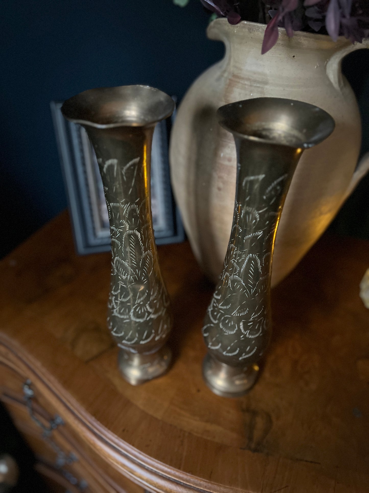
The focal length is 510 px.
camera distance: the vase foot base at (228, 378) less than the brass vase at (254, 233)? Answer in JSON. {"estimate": false}
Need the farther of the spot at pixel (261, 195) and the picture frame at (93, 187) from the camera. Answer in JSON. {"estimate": "picture frame at (93, 187)"}
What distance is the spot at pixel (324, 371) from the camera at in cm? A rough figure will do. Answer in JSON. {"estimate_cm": 42}
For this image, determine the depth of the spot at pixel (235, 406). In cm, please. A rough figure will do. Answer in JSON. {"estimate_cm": 39}
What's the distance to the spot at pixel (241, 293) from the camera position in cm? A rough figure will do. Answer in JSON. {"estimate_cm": 34}
